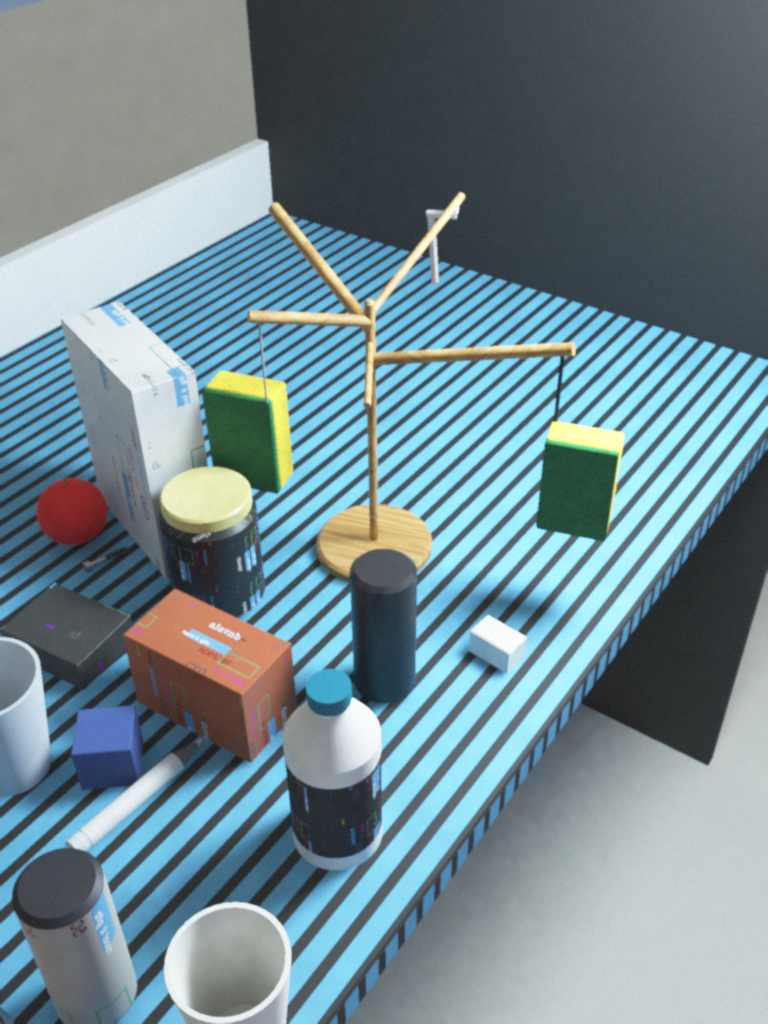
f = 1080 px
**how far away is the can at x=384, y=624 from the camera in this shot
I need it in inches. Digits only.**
33.2

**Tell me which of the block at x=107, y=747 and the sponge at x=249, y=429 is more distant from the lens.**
sponge

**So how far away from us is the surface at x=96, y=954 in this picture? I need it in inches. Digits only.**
25.4

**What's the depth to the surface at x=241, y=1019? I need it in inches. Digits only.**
23.5

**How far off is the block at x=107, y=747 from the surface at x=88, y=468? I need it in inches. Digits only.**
17.0

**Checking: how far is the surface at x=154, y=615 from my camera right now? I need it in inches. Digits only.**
34.4

